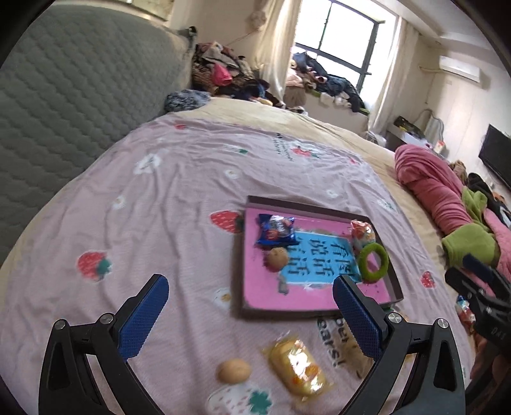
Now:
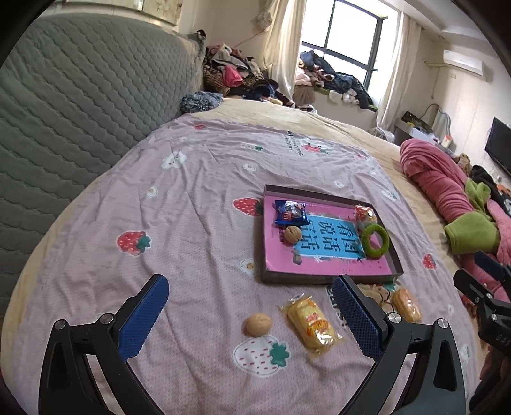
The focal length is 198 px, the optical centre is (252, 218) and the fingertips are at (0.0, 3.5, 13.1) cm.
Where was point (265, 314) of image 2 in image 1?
[243, 359]
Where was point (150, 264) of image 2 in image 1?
[110, 294]
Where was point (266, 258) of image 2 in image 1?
[245, 287]
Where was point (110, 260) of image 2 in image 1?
[70, 285]
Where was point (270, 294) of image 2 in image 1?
[249, 332]
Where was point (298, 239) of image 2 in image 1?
[284, 264]
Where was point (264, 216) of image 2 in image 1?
[245, 233]
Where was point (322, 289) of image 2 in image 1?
[311, 323]
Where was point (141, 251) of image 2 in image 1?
[101, 277]
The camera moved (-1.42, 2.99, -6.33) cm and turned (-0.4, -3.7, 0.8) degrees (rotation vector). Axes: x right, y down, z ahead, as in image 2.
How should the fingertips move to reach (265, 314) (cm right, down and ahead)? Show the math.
Match in image 1: (243, 359)
Lens distortion: too large to triangulate
Depth by eye ≈ 26.4 cm
Right of the camera ≈ 1.9 cm
Down from the camera ≈ 13.9 cm
From the fingertips = (right, down, depth) − fingertips = (1.9, 13.9, 26.4) − (0.0, 3.5, 13.1) = (1.9, 10.4, 13.3) cm
Between the fingers? no
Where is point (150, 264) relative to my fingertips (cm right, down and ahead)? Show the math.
Match in image 1: (110, 294)
Lens distortion: too large to triangulate
Depth by eye ≈ 27.2 cm
Right of the camera ≈ -15.9 cm
Down from the camera ≈ 7.1 cm
From the fingertips = (right, down, depth) − fingertips = (-15.9, 7.1, 27.2) − (0.0, 3.5, 13.1) = (-15.9, 3.6, 14.1) cm
Between the fingers? no
